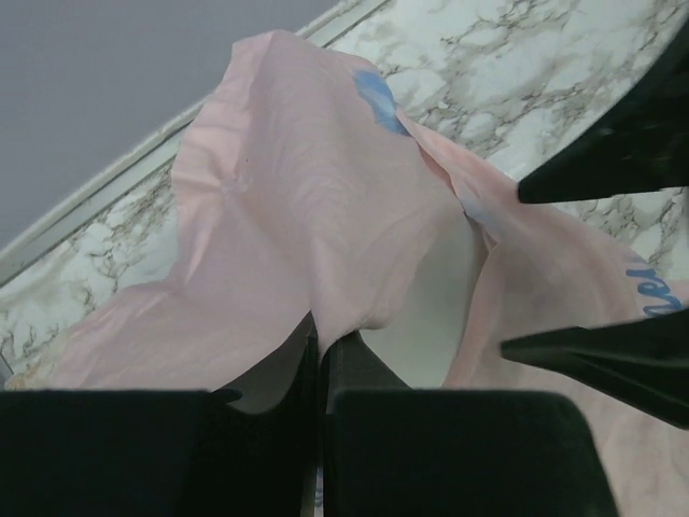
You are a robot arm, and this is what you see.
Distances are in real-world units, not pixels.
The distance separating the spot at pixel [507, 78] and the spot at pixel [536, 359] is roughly forty-one centimetres.
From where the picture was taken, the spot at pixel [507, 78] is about forty-nine centimetres away.
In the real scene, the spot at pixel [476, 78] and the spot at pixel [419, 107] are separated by eight centimetres, point to point.
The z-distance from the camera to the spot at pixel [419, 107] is fifty centimetres.
